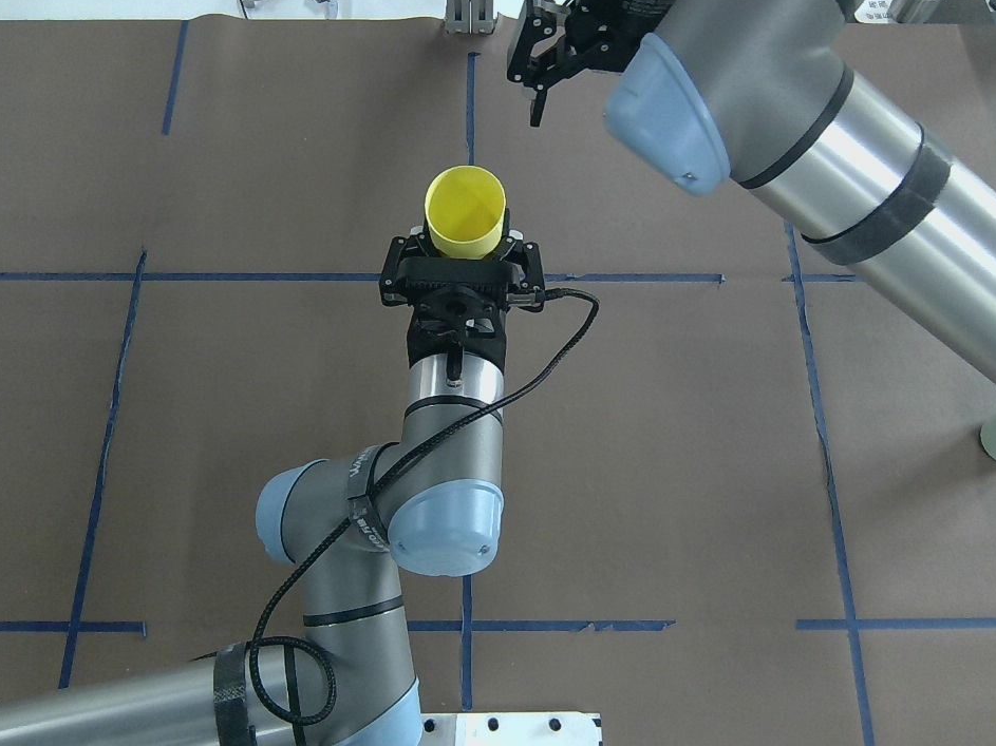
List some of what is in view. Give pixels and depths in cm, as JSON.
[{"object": "yellow plastic cup", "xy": [465, 206], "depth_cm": 63.2}, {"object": "aluminium frame post", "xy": [469, 10], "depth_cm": 99.2}, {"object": "left black braided cable", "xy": [269, 594], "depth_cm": 76.4}]
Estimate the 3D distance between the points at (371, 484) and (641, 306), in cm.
48.2
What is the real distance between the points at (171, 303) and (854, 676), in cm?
85.2
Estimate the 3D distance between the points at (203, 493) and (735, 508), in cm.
57.7
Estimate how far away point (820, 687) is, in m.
0.74
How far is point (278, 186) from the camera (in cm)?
94.1
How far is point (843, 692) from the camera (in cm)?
73.6
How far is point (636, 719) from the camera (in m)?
0.73
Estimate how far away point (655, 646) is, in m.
0.76
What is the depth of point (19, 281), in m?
0.89
